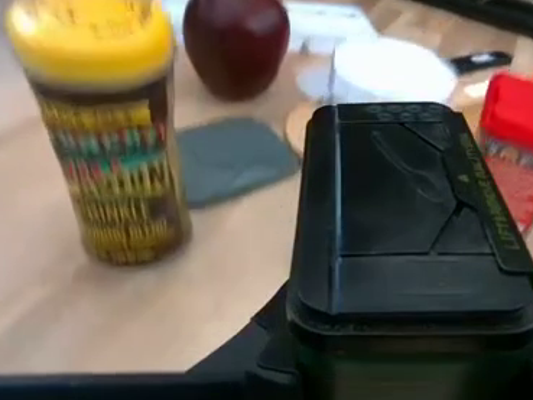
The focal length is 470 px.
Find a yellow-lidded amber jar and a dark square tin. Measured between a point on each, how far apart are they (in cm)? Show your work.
Yellow-lidded amber jar: pixel (109, 124), depth ≈ 16.2 cm
Dark square tin: pixel (418, 217), depth ≈ 7.3 cm
Offset across the image ≈ 9.5 cm
Depth offset = 16.2 − 7.3 = 8.9 cm
Distance = √(offset across the image² + depth offset²) = √(9.5² + 8.9²) = 13.0 cm
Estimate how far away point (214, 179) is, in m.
0.260
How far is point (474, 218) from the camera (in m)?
0.072
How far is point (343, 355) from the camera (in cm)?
6.3
